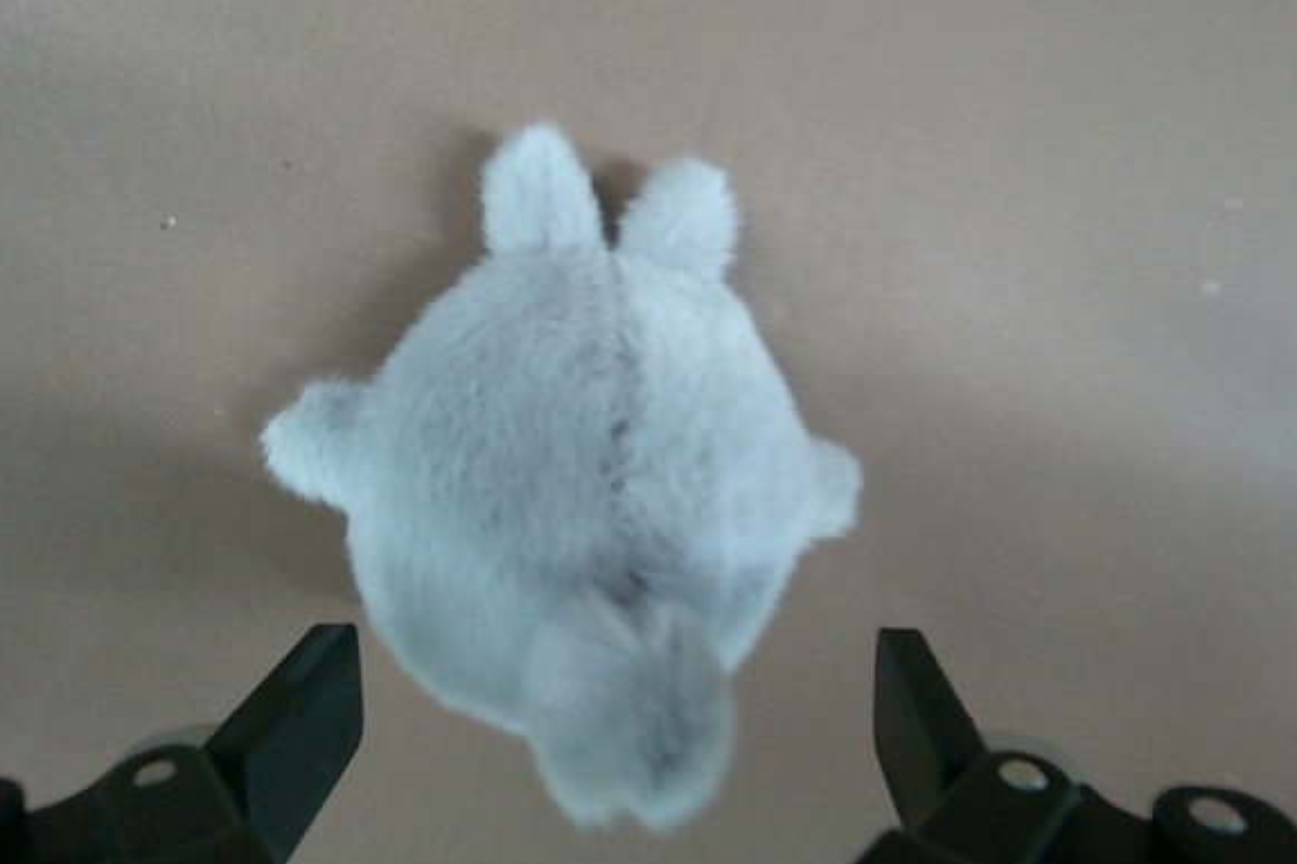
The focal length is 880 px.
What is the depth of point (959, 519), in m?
0.24
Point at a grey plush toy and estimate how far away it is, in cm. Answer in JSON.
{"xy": [585, 474], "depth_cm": 14.8}
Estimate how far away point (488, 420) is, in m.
0.15
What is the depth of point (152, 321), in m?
0.18
